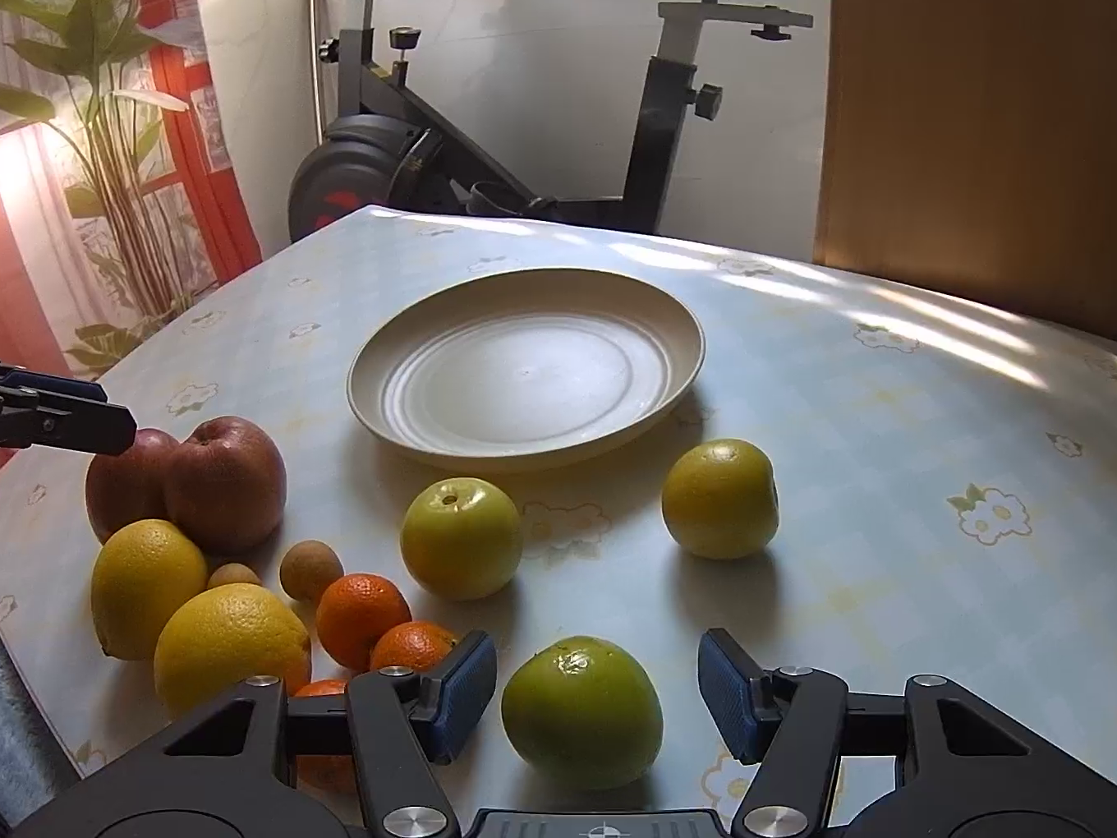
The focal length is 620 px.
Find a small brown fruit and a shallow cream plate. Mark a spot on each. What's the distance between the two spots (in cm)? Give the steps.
Small brown fruit: pixel (307, 568), depth ≈ 23.2 cm
Shallow cream plate: pixel (526, 367), depth ≈ 35.1 cm
Gap in the image plane ≈ 13.0 cm
Depth gap = 35.1 - 23.2 = 11.9 cm
Total distance = √(gap in the image plane² + depth gap²) = √(13.0² + 11.9²) = 17.6 cm
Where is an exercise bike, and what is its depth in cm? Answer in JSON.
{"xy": [389, 149], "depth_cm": 91.4}
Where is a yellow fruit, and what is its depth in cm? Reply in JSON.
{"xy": [148, 571], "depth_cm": 20.3}
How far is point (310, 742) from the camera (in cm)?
8.4
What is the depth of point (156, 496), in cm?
24.7
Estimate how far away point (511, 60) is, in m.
1.002
